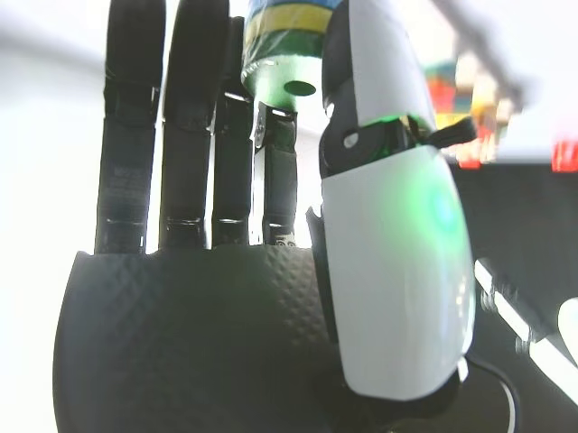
| depth to the spot at pixel (497, 130) | 26.7 cm. |
